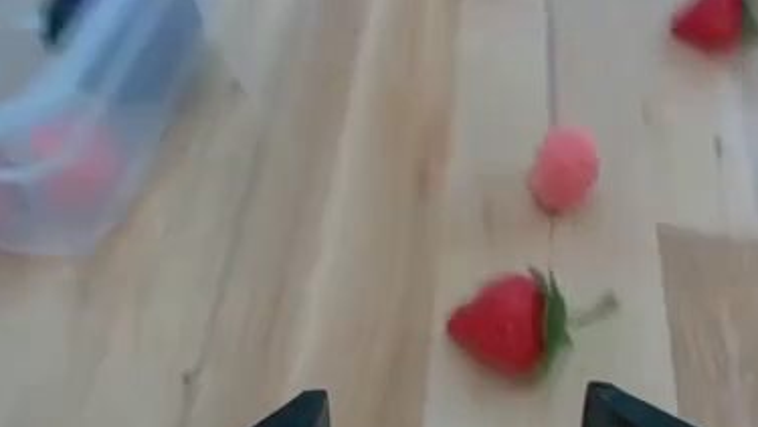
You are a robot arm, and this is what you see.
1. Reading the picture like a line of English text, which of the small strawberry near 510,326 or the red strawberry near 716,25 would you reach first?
the small strawberry
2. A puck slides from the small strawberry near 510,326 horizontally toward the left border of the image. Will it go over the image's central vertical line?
yes
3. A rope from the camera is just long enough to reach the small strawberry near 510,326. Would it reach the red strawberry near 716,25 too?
no
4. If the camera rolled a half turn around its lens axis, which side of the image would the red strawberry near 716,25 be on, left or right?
left
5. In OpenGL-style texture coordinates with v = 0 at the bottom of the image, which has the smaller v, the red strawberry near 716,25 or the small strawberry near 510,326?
the small strawberry
